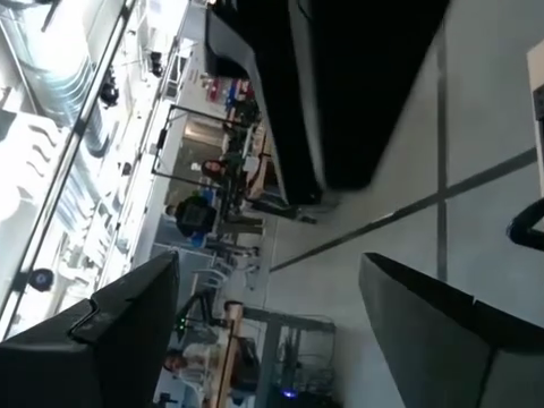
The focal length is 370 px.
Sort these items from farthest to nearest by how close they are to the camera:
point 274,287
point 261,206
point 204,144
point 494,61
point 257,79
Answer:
point 274,287 → point 204,144 → point 261,206 → point 494,61 → point 257,79

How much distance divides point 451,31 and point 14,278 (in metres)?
3.432

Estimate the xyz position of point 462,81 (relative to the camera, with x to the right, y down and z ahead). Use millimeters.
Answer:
(1238, -801, 2471)

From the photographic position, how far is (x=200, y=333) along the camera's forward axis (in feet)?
10.953

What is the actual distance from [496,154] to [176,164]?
11.114 feet

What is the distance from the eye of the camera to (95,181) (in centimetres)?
356.4

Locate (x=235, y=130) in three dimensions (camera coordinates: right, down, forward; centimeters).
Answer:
(-42.3, -82.5, 413.3)

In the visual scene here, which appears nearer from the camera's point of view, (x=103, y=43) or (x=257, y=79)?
(x=257, y=79)

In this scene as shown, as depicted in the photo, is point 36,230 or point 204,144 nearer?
point 36,230

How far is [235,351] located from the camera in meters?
2.974

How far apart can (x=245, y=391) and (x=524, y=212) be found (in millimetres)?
2915

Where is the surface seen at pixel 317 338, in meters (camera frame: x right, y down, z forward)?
(0.409, 1.216, 3.339)

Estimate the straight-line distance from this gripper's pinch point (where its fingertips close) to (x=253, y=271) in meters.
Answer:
5.672

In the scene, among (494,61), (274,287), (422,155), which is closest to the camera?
(494,61)

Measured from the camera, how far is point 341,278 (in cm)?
334.4

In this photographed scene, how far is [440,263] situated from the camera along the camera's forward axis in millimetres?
2183

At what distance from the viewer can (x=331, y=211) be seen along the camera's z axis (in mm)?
3989

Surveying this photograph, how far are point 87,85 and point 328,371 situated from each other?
298.8 cm

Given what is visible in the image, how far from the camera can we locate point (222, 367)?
116.63 inches

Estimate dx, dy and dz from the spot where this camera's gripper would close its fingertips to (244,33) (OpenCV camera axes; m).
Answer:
(-0.011, -0.076, 0.011)

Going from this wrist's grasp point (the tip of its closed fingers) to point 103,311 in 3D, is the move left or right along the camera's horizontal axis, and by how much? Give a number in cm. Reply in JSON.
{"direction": "left", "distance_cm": 3.3}

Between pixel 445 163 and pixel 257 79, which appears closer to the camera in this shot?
pixel 257 79

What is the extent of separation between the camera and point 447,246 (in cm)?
217.5

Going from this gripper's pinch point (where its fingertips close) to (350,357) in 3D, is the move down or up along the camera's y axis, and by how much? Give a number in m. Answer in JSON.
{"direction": "down", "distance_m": 1.149}

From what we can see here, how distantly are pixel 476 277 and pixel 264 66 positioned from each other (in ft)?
6.882

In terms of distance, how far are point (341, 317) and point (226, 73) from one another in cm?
320.1

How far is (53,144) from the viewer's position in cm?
241.8
